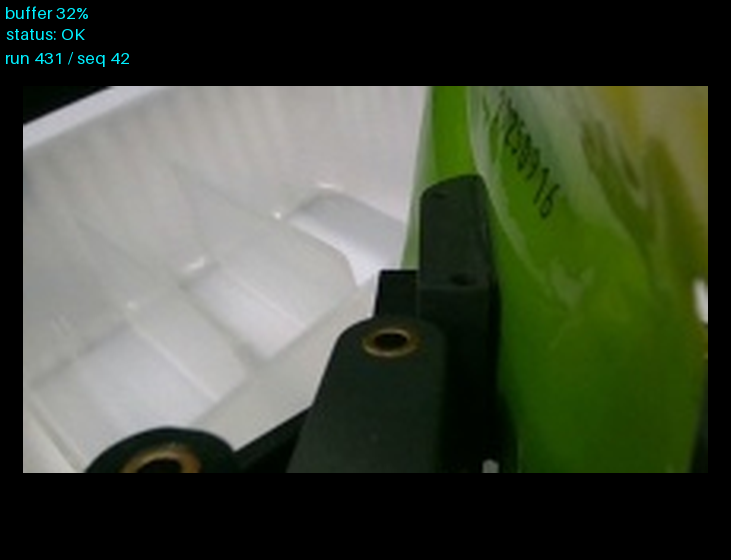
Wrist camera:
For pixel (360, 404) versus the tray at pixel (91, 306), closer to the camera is pixel (360, 404).
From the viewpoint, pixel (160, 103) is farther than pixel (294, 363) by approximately 7.4 cm.
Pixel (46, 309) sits 31.0 cm from the camera.
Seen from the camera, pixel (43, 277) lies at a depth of 30.4 cm.
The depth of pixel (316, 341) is 24.1 cm.
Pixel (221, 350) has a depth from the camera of 31.2 cm.
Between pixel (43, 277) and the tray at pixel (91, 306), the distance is 2.6 cm.
